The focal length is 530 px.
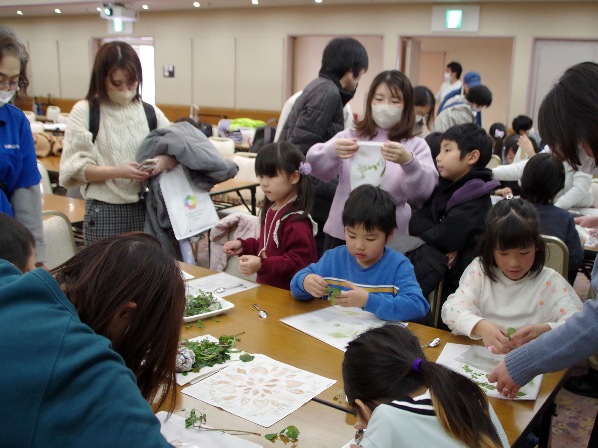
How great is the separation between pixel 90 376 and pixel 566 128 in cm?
109

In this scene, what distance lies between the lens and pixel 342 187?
8.23ft

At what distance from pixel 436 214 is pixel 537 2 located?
7.21m

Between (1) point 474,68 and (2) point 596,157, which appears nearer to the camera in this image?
(2) point 596,157

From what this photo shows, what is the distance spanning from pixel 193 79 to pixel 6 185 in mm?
10050

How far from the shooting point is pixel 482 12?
840 cm

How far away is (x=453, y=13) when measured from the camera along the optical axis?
28.0 ft

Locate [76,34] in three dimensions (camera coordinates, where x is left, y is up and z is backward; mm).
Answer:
(5249, 4483, -12681)

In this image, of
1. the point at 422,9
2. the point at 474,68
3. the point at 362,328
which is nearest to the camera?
the point at 362,328

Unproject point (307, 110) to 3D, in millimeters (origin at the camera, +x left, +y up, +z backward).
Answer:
(-45, 587, -2738)

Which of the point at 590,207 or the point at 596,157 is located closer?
the point at 596,157

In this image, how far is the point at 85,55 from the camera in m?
12.7

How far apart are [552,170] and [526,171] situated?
0.13 meters

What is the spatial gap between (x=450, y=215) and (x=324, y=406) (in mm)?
1299

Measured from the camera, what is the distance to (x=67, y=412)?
686mm

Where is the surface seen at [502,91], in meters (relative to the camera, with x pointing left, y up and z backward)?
(-4.47, 2.90, -11.50)

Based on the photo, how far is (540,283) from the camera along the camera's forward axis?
71.8 inches

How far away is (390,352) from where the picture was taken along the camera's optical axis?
1.09 meters

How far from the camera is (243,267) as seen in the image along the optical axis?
2114mm

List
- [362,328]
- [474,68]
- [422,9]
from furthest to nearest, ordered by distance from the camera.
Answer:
[474,68]
[422,9]
[362,328]

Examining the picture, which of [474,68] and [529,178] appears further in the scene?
[474,68]

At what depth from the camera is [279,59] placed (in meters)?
10.4

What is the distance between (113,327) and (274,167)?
4.86 feet
